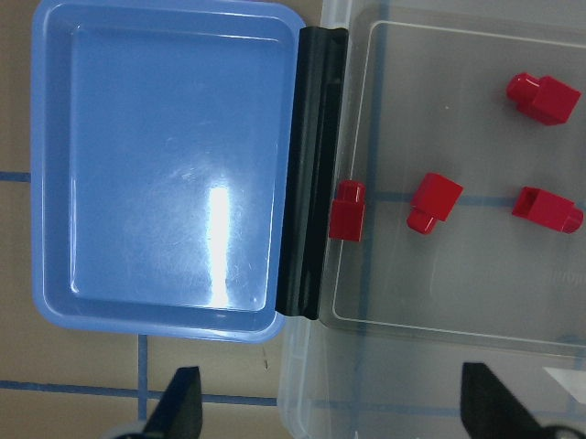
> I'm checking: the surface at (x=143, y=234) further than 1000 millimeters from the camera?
No.
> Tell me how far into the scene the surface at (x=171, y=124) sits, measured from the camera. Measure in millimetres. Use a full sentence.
Relative to the camera, the surface at (x=171, y=124) sits at a depth of 435 millimeters.
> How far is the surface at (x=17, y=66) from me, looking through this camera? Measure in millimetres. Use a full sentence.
From the look of it, the surface at (x=17, y=66) is 432 millimeters from the camera.
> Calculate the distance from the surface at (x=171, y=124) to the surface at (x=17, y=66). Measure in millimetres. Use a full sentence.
distance from the surface at (x=171, y=124) to the surface at (x=17, y=66) is roughly 168 millimeters
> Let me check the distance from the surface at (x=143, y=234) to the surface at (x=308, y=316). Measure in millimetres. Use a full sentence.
The distance separating the surface at (x=143, y=234) and the surface at (x=308, y=316) is roughly 254 millimeters.
